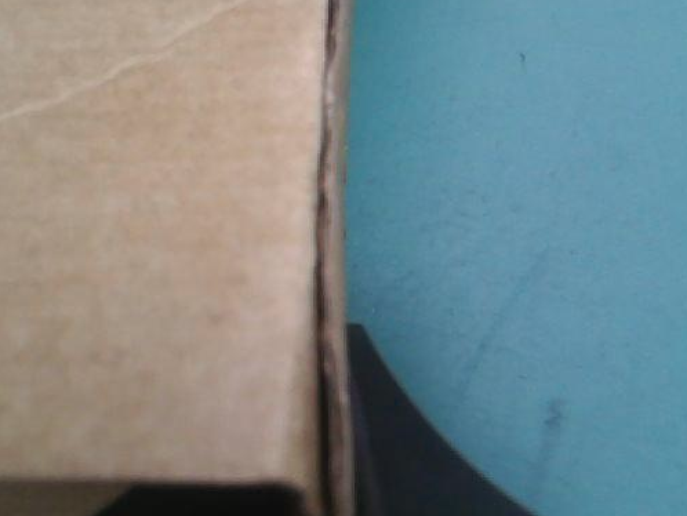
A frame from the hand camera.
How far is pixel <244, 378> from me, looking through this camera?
7.5 cm

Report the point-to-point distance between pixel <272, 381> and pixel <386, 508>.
1.7 cm

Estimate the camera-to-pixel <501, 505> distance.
7.3 cm

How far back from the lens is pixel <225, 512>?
6.8 cm

